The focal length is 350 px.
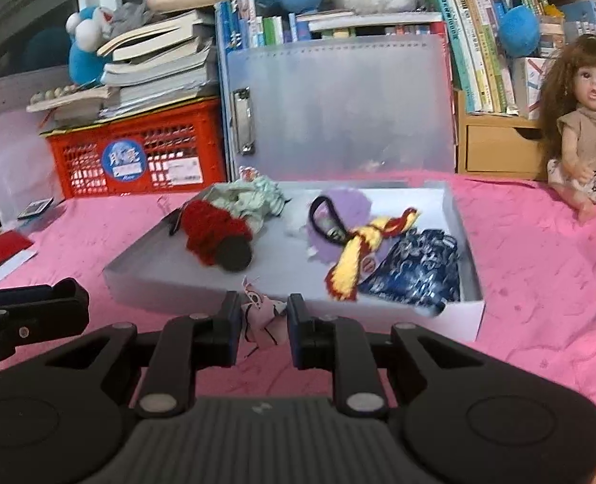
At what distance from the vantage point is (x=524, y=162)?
0.447m

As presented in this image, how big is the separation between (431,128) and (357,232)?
0.920 feet

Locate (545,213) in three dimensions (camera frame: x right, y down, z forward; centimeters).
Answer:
(30.0, -2.8, 34.9)

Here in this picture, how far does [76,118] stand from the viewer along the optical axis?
1.787ft

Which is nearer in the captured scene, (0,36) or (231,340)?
(231,340)

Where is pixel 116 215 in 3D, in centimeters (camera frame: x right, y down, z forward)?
(-27.6, -3.8, 48.8)

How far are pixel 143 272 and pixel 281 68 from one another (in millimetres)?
334

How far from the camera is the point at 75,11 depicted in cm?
58.8

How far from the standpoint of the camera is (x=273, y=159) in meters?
0.501

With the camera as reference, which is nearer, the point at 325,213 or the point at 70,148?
the point at 325,213

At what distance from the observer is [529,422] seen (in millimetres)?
45

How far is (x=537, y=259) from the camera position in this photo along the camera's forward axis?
0.280m

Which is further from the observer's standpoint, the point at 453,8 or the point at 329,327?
the point at 453,8

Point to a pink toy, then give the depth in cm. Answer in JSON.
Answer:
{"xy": [263, 315], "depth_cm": 14.0}

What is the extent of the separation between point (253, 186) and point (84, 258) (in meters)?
0.220

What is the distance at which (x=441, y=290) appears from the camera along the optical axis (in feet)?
0.758

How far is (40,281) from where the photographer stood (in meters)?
0.324

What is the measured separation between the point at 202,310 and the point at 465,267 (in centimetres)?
20.2
